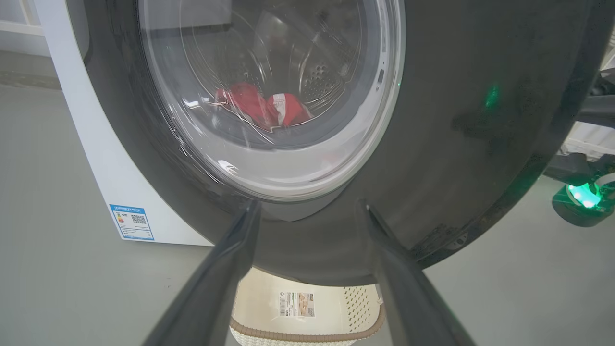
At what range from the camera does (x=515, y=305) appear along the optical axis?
0.666 meters

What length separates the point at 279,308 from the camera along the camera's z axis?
20.86 inches

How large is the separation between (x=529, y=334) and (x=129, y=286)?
1.008 meters

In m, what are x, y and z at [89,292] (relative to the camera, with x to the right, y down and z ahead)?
(-0.454, 0.218, 0.469)

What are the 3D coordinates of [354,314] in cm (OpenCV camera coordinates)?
(10.4, 27.9, 51.5)

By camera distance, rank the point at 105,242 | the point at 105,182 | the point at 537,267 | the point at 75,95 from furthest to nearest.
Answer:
the point at 537,267 > the point at 105,242 > the point at 105,182 > the point at 75,95

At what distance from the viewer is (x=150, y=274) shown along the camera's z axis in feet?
1.734

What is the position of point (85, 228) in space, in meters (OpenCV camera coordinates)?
(-0.568, 0.103, 0.578)

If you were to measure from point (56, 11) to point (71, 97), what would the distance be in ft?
0.386

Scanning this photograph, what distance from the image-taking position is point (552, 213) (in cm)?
116.2

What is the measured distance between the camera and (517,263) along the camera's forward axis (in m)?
0.814

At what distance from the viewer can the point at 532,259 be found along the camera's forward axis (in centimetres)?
84.5

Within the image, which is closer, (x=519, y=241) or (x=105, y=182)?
(x=105, y=182)

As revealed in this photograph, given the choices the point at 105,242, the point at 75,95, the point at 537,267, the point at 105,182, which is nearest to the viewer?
the point at 75,95

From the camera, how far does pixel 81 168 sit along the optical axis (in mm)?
736

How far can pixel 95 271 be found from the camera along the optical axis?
505 millimetres

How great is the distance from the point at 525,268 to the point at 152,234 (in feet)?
3.875

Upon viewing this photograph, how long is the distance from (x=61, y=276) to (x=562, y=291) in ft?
4.701

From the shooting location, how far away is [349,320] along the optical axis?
1.731ft

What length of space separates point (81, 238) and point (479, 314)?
1050mm

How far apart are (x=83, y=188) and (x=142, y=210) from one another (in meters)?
0.366

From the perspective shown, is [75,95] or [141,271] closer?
[75,95]
